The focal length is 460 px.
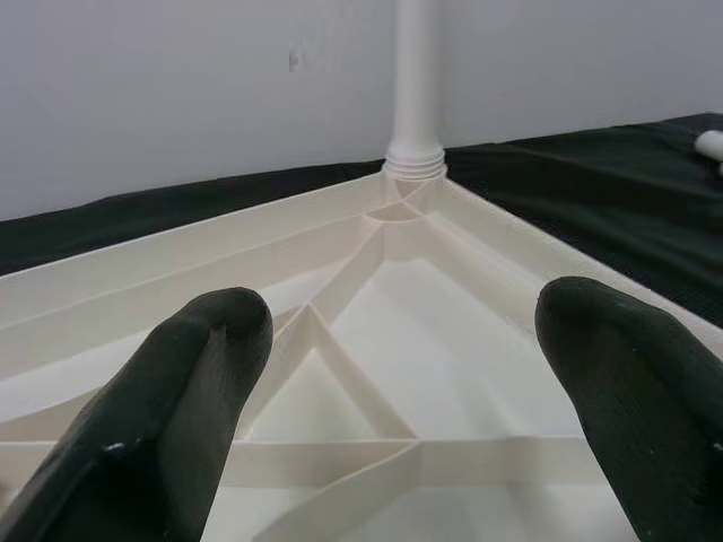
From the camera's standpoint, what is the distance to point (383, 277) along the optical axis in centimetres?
32.9

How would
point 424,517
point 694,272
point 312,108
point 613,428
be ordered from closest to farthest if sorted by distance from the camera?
point 613,428
point 424,517
point 694,272
point 312,108

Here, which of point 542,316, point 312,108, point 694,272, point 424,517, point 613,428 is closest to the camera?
point 613,428

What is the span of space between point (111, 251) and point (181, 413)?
29.4cm

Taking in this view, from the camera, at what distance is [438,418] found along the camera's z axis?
23.1 centimetres

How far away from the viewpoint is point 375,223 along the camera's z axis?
0.345 m

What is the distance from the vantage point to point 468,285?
0.313 m

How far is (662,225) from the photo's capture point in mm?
419

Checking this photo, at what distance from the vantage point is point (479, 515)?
7.48 inches

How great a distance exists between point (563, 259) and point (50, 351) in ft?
1.037

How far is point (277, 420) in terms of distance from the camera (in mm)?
225

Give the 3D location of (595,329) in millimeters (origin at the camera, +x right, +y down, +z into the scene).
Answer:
(40, 9, 81)

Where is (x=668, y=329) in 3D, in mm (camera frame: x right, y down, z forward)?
(47, 8, 72)

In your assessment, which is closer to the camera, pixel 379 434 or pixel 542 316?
pixel 542 316

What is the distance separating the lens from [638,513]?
2.82 inches

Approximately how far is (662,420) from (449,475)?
154 mm

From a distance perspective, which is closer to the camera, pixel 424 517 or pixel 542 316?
pixel 542 316

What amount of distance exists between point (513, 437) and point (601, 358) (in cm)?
15.4

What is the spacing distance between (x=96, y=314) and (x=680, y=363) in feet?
0.934

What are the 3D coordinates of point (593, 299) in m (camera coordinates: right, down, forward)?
(0.042, 0.004, 0.085)

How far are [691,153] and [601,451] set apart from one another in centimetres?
60.8

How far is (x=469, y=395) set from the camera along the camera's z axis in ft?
0.796
